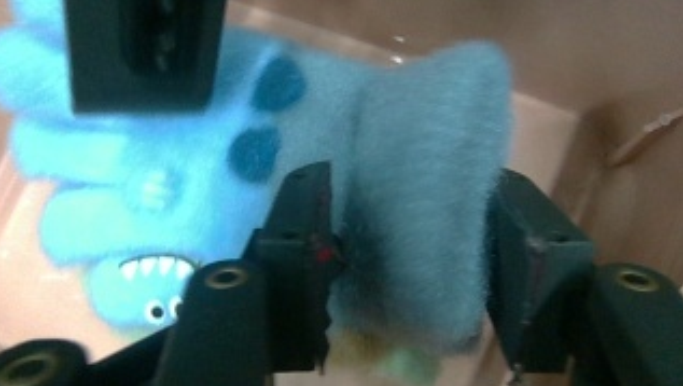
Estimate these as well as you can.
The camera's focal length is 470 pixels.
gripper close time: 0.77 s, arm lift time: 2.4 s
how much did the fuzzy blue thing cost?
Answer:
can't tell from the photo
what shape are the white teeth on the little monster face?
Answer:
they're small pointy triangles.
How far does the camera sit from the fuzzy blue sock at pixel column 259, row 173?
Answer:
About 12.2cm.
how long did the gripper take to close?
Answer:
the gripper took 0.77 s to close.
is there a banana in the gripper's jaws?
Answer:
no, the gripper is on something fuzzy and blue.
What is the true 3D distance from the spot at pixel column 492, row 361 to the tub at pixel column 658, row 48?
Answer:
About 9.8cm.
